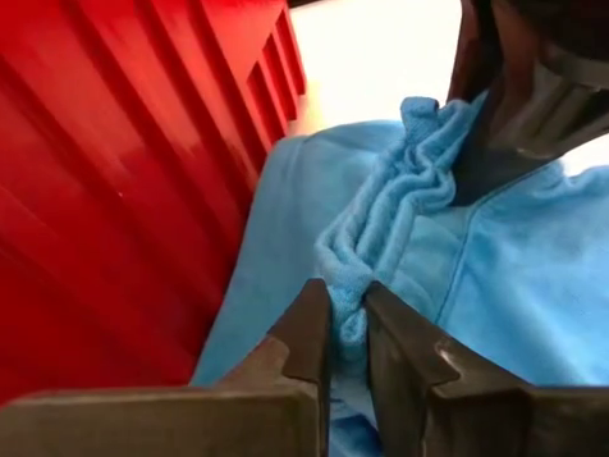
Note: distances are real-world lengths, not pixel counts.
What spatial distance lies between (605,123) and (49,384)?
17.1 centimetres

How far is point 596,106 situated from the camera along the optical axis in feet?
0.39

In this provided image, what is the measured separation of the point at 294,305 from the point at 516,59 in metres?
0.10

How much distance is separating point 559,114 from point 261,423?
0.419 ft

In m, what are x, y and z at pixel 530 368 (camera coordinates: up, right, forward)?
(-0.043, 0.069, 0.125)

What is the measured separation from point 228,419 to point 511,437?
0.095 feet

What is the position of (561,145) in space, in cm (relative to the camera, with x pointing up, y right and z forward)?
(2.7, 8.2, 13.1)

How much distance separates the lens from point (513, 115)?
126 millimetres

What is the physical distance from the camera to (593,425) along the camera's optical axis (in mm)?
36

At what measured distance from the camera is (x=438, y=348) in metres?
0.07

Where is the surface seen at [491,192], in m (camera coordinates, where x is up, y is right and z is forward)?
(0.013, 0.067, 0.146)

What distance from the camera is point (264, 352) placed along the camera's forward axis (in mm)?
69

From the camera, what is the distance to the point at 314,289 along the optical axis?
0.332ft

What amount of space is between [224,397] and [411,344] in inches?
1.77

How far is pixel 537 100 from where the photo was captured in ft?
0.39

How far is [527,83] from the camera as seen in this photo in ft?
0.39

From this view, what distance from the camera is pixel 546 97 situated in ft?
0.39

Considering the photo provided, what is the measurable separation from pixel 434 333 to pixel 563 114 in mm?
89
